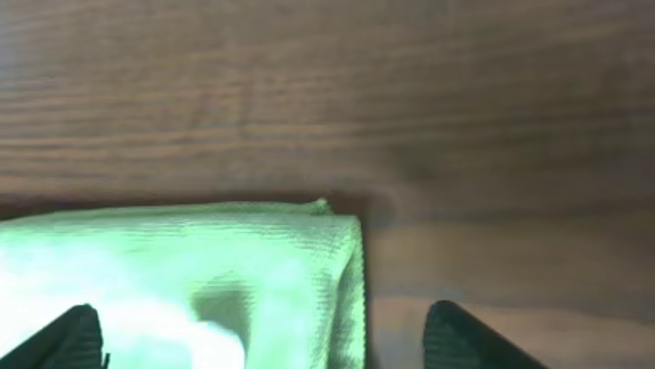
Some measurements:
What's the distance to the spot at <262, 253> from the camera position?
17.8 cm
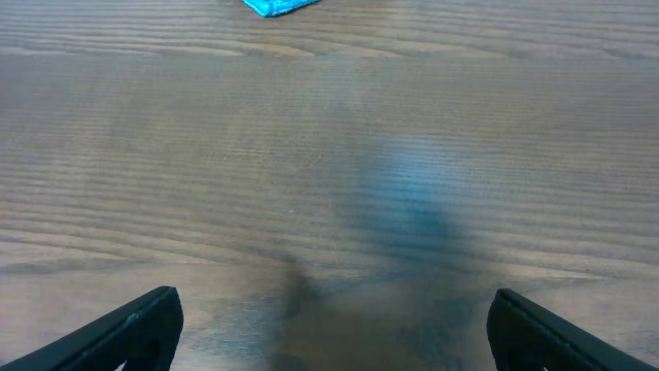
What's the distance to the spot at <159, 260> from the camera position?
19.4 cm
